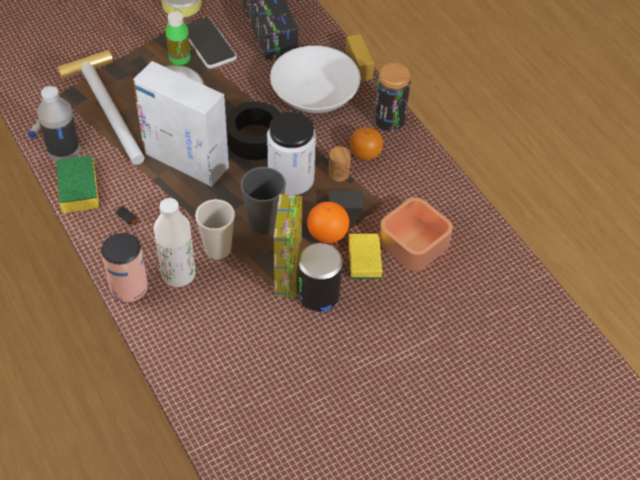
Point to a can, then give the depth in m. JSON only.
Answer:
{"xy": [124, 267], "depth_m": 1.769}

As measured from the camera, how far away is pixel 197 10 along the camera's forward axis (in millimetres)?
2307

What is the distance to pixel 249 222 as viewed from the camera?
76.77 inches

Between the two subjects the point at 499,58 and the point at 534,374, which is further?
the point at 499,58

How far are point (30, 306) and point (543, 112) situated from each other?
1584 mm

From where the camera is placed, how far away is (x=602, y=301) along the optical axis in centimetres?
277.1

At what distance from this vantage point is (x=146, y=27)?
7.485ft

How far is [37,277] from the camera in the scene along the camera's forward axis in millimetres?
2769

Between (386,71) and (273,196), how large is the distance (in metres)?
0.33

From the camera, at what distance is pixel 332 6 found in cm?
343.9

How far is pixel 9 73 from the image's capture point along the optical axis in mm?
2187

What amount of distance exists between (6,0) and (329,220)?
37.70 inches

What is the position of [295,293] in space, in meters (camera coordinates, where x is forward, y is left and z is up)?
(1.860, 0.043, -0.094)

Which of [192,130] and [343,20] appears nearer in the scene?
[192,130]

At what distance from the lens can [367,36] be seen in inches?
132.20

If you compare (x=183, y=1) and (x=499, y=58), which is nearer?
(x=183, y=1)

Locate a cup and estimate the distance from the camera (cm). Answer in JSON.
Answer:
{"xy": [262, 189], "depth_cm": 194.2}

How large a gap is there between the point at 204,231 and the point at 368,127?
1.351 ft

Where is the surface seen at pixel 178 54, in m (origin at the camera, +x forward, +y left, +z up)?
(2.191, 0.292, 0.383)
